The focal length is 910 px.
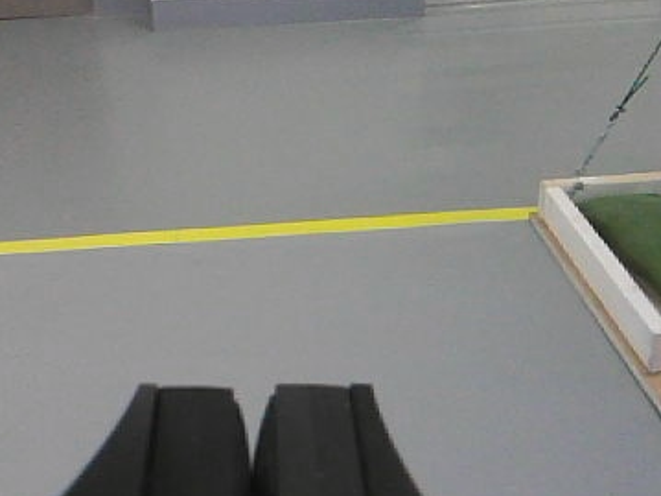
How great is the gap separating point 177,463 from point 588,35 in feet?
9.90

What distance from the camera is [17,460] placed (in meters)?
1.35

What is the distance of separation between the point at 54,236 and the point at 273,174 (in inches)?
21.09

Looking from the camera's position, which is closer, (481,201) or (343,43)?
(481,201)

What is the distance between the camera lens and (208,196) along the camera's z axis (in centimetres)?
206.1

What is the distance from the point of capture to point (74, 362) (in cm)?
154.6

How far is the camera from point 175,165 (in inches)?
86.52

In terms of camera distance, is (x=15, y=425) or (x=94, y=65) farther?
(x=94, y=65)

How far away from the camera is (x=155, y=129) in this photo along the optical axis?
7.798 feet

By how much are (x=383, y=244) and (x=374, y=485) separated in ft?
5.76

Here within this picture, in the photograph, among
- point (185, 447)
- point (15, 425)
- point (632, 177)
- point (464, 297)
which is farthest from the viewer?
point (632, 177)

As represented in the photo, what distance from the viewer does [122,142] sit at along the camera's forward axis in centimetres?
231.0

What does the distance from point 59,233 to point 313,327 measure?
65.1 centimetres

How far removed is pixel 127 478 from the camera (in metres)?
0.11

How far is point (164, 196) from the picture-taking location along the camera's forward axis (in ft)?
6.77

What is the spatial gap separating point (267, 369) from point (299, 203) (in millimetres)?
586

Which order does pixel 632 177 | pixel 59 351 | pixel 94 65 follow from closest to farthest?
pixel 59 351
pixel 632 177
pixel 94 65

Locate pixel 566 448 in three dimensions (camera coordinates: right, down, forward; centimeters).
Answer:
(34.0, 29.1, 137.4)

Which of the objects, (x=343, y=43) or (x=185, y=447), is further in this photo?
(x=343, y=43)

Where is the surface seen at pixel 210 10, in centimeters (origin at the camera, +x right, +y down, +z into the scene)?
(-41.0, -81.8, 308.2)

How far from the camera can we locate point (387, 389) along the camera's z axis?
1.47 m

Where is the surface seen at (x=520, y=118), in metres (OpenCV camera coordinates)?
(0.488, -0.335, 2.398)

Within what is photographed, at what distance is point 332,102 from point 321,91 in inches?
3.49
